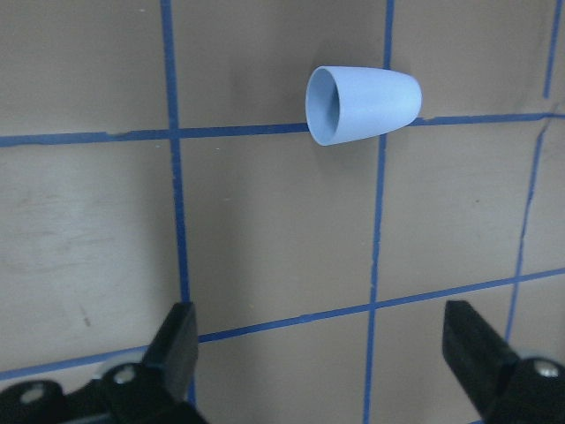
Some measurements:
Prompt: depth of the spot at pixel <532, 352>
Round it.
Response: approximately 67 cm

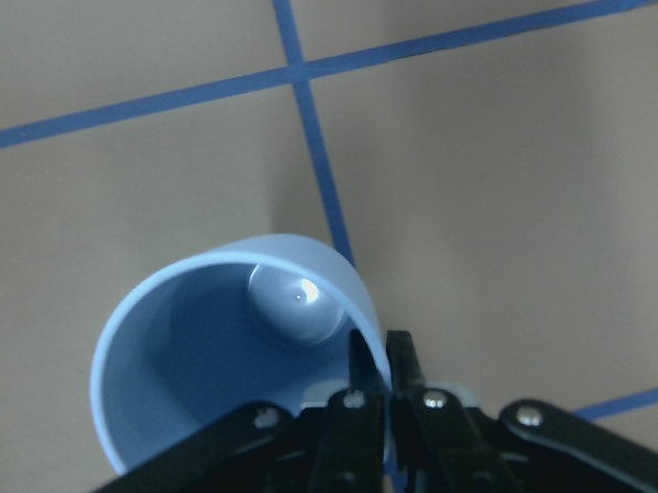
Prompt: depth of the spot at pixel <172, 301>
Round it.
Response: approximately 18 cm

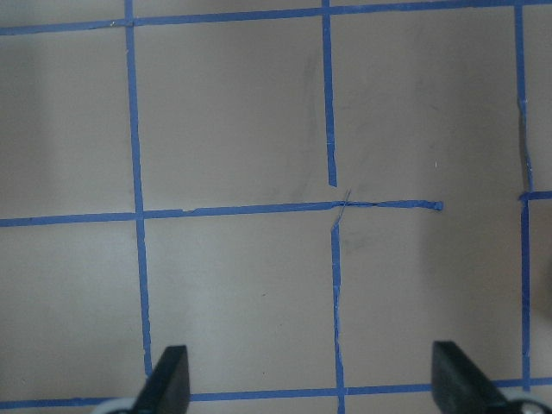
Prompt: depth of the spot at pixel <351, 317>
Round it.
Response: approximately 51 cm

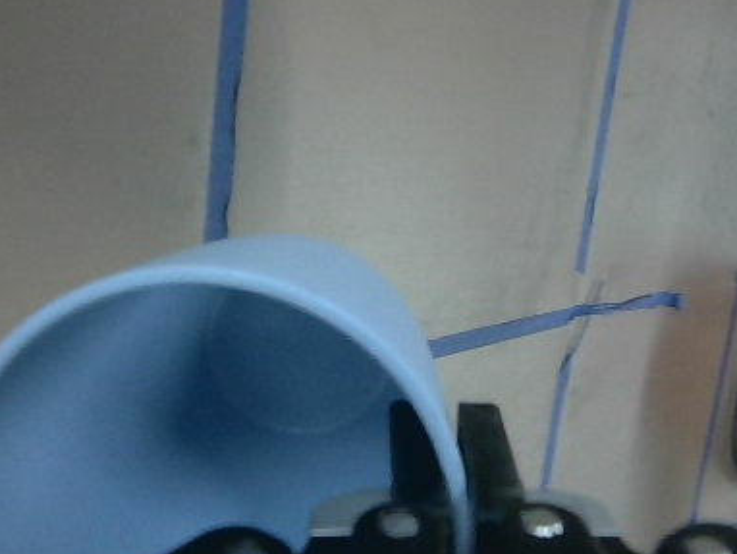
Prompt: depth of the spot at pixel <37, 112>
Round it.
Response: approximately 24 cm

